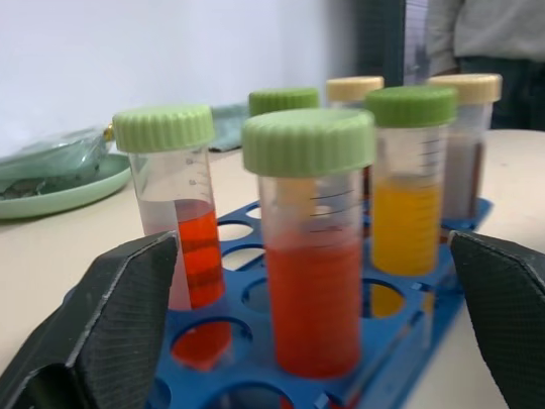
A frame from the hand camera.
- the person camera depth: 779 mm
